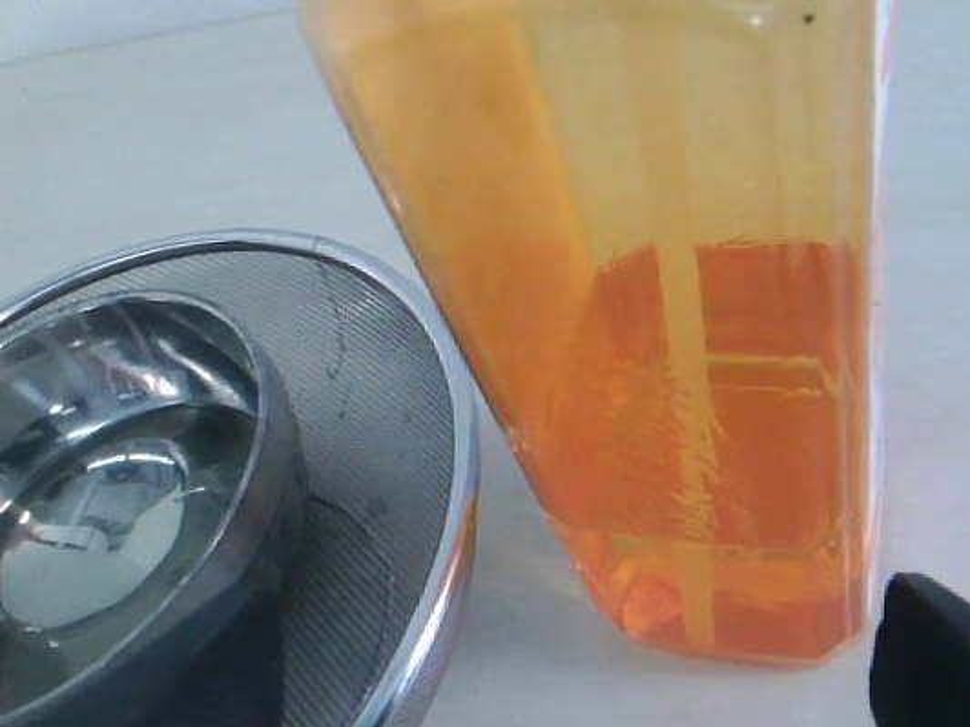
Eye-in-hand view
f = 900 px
- What lateral correction lines the TCP up with the strainer at (358,345)?
- Left: 6.4 centimeters
- How far must the jaws travel forward to reach the level of the strainer at (358,345)?
- 15.8 centimeters
